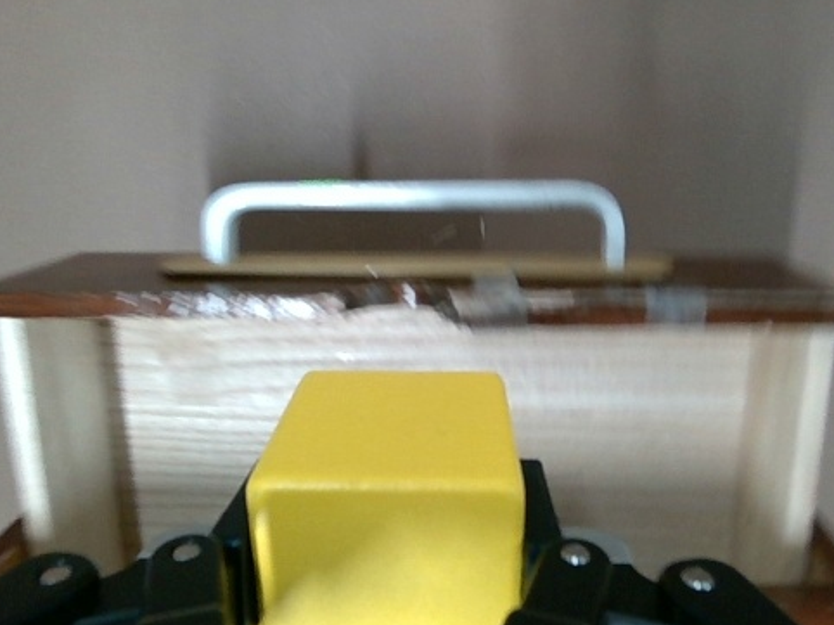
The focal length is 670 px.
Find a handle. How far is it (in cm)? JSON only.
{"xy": [364, 196], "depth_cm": 26.4}
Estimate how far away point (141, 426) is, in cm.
32.4
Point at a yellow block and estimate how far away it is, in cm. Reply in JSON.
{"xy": [386, 482], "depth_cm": 12.1}
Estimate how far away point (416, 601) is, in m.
0.125
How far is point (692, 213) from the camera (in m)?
0.410
